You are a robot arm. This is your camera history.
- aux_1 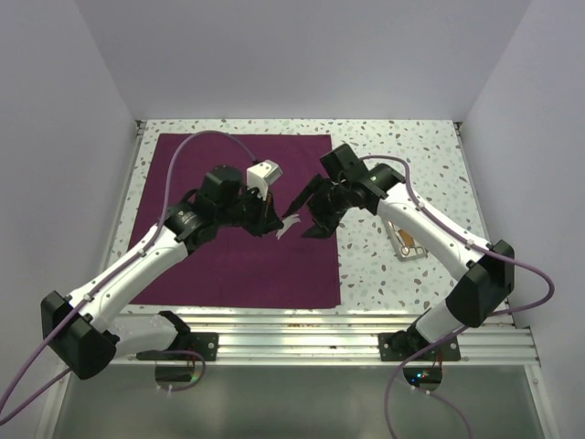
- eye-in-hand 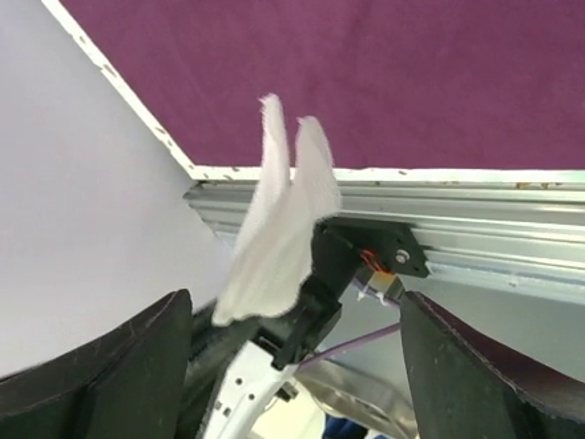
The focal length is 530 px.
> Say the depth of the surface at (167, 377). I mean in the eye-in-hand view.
12.1cm
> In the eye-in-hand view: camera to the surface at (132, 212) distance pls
71.4cm
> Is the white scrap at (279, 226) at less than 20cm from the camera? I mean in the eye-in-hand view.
yes
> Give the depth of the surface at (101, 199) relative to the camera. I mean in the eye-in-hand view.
68.5cm
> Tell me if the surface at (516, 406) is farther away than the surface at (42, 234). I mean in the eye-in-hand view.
no
